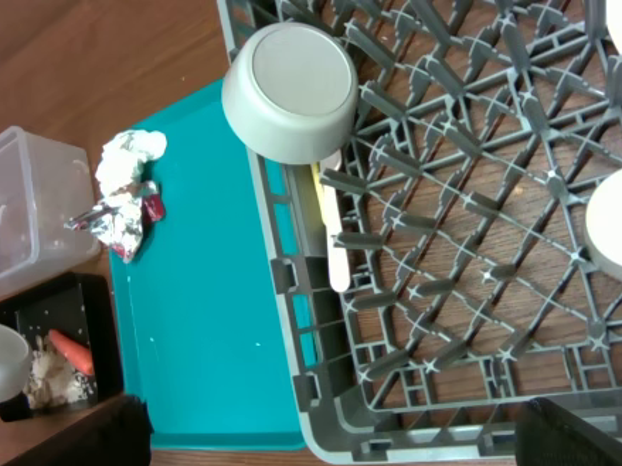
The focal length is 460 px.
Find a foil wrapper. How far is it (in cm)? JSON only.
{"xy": [114, 220], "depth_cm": 58.8}
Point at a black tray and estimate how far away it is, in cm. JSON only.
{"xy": [72, 296], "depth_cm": 68.4}
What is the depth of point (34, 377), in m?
0.728
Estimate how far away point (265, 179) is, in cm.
38.6
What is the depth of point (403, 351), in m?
0.403
